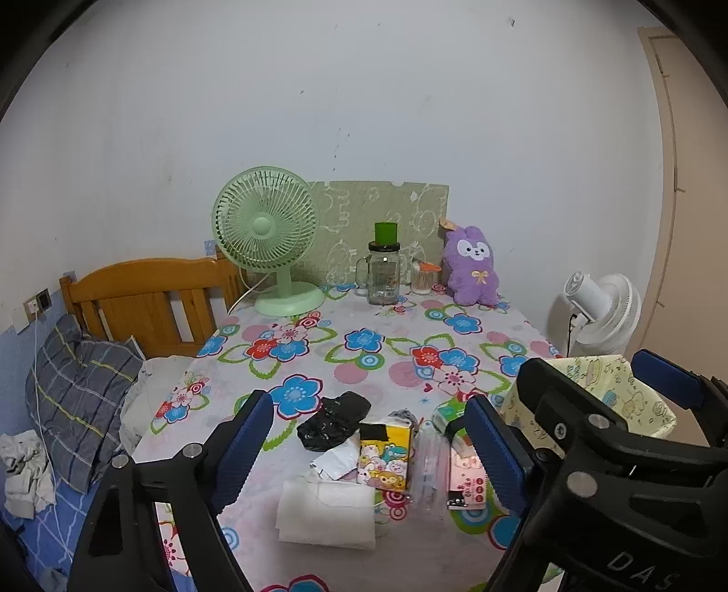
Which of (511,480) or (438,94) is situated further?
(438,94)

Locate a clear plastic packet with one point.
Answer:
(427, 464)

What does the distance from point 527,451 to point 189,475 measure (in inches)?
3.97

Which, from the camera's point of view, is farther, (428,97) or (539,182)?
(539,182)

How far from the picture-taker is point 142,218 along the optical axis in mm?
621

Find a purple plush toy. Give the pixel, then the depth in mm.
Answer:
(473, 266), 635 mm

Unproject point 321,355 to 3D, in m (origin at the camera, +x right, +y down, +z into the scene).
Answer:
(-0.077, 0.064, 0.471)

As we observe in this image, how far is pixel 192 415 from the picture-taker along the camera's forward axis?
1.075 feet

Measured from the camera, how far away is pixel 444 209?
2.261 ft

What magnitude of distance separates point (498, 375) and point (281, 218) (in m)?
0.46

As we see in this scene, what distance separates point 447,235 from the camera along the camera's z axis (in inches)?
27.10

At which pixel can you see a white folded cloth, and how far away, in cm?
(327, 512), 21.6 cm

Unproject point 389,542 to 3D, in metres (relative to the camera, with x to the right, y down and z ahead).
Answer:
(0.021, 0.207, 0.197)

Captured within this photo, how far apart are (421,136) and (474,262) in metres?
0.35

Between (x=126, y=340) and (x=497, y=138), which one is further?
(x=126, y=340)

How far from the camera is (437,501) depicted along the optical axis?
0.23m

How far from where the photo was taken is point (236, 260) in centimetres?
51.8

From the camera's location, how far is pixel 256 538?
0.19 metres

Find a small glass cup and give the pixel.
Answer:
[424, 278]

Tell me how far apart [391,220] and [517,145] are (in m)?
0.44

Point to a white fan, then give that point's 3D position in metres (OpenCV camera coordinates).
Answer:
[600,305], at (0.703, -0.039, 0.625)

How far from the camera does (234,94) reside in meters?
0.50

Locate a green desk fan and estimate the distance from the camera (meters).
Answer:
(268, 241), 0.484 meters
